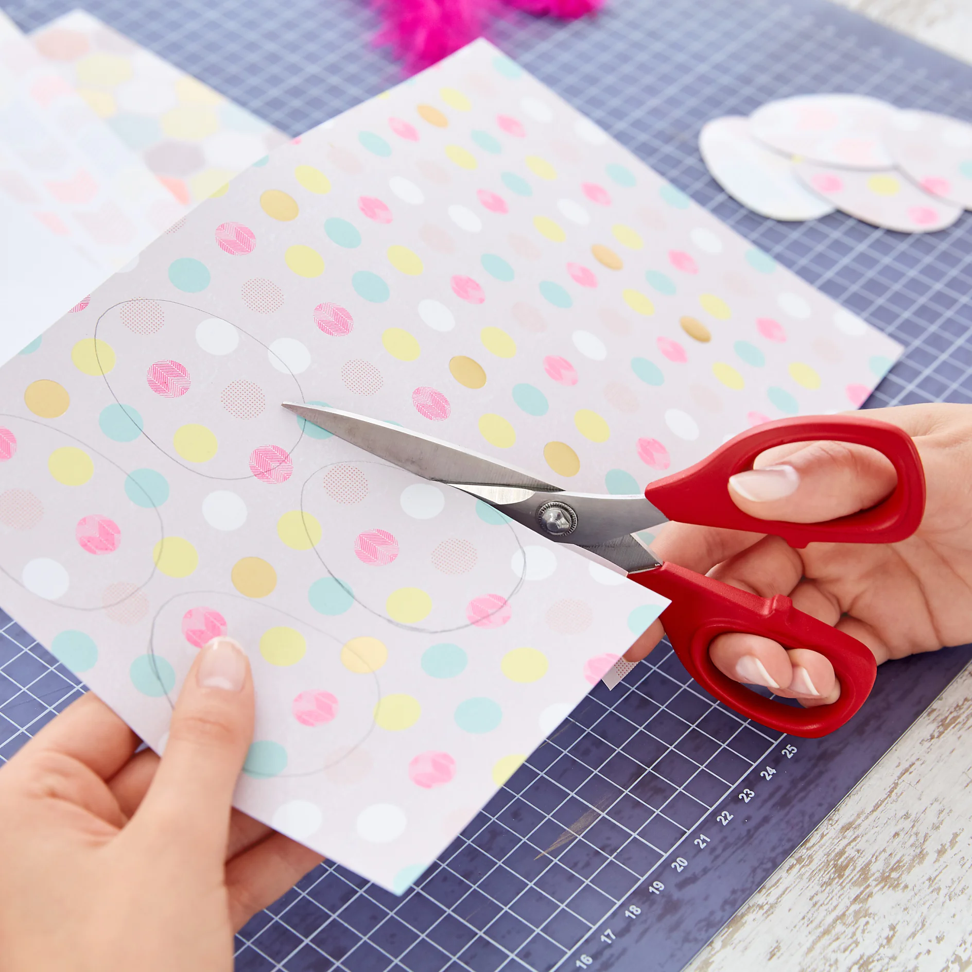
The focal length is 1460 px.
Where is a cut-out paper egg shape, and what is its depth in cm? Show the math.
Pixel: (879, 197)
Endpoints: (795, 170), (954, 221)
Apparent span = √((954 - 795)² + (221 - 170)²) = 167 px
Real span ≈ 6.9 cm
Depth = focal length × real span / apparent span = 1460 × 6.9 / 167 = 60.3 cm
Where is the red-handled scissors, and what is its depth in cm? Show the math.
Pixel: (702, 509)
Endpoints: (289, 408), (872, 655)
Apparent span = √((872 - 289)² + (655 - 408)²) = 633 px
Real span ≈ 18.0 cm
Depth = focal length × real span / apparent span = 1460 × 18.0 / 633 = 41.5 cm
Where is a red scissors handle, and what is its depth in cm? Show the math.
Pixel: (740, 456)
Endpoints: (644, 491), (922, 479)
Apparent span = √((922 - 644)² + (491 - 479)²) = 278 px
Real span ≈ 7.5 cm
Depth = focal length × real span / apparent span = 1460 × 7.5 / 278 = 39.4 cm
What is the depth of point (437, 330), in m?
0.444
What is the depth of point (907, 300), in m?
0.567
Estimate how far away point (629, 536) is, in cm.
42.2
